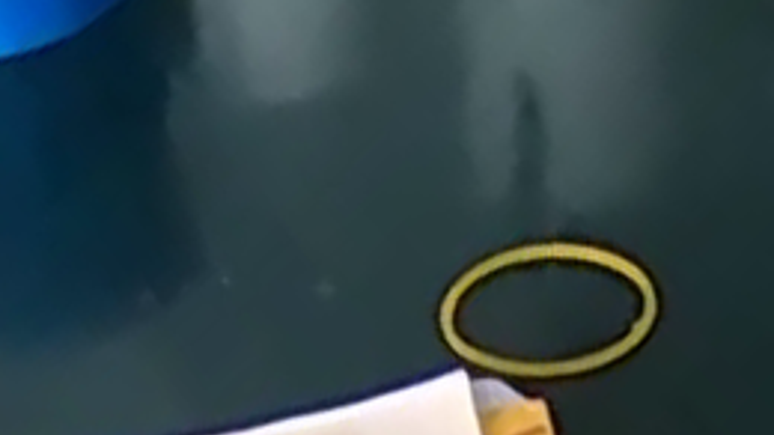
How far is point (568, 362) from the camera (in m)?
0.463
